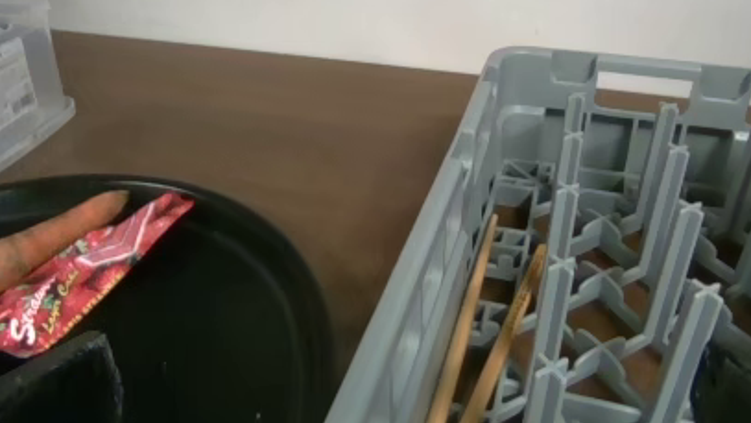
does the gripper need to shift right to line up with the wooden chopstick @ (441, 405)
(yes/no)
yes
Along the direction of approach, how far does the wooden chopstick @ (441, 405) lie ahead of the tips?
Estimated 116 mm.
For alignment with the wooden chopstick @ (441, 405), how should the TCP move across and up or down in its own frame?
The gripper should go 19 mm to the right and 136 mm down.
